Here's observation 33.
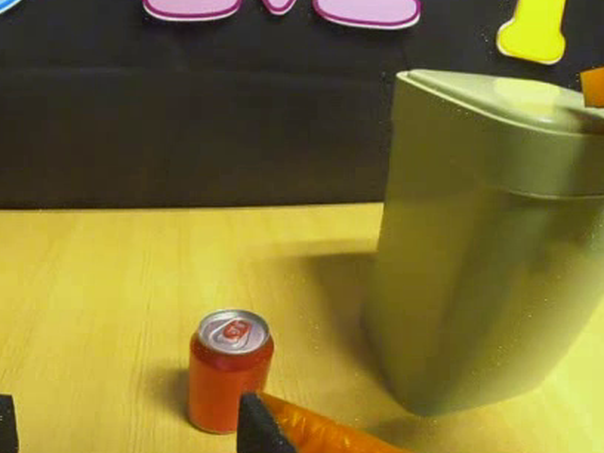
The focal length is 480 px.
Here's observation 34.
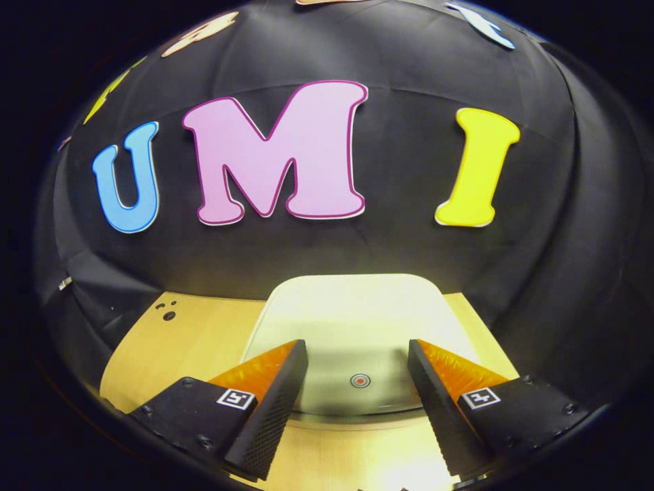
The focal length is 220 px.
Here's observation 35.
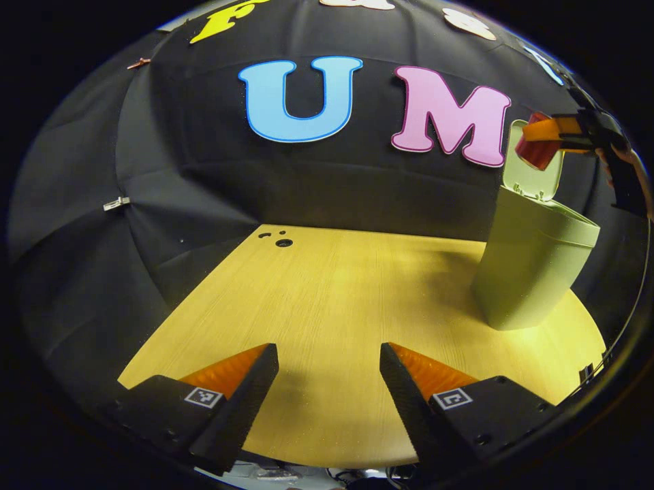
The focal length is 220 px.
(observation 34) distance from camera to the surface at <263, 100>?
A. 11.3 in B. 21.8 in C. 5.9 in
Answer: A
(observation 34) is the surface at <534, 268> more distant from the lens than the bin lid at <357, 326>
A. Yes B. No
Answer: A
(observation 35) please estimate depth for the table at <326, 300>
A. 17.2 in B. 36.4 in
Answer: A
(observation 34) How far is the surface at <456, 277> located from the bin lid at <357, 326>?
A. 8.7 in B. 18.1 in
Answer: B
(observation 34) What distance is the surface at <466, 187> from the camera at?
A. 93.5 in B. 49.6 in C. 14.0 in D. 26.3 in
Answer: C
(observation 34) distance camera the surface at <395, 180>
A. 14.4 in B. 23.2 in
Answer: A
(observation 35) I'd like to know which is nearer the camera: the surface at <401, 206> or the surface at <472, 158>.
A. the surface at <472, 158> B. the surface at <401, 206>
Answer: A
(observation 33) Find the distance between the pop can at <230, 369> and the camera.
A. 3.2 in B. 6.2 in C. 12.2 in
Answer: C
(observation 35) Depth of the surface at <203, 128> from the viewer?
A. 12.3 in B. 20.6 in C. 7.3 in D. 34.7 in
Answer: B
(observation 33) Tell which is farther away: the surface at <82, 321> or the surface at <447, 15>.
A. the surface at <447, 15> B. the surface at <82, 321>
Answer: A
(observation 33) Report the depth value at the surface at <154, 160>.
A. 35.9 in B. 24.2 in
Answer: B
